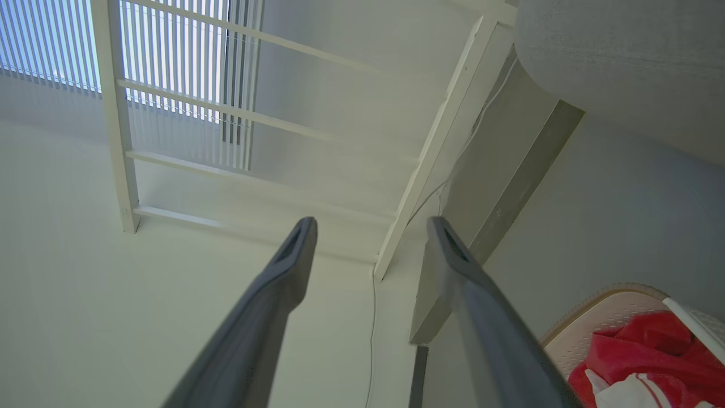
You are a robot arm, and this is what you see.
viewer distance to the laundry basket at (612, 311) (m): 0.342
the spot at pixel (149, 307) observed depth (m): 0.820
farther from lens, the spot at pixel (468, 117) or the spot at pixel (648, 362): spot at pixel (468, 117)
estimated 3D distance, the laundry basket at (612, 311) to the spot at pixel (358, 119) (m): 0.815
depth order the spot at pixel (264, 91) vs the spot at pixel (522, 240) - farther: spot at pixel (264, 91)
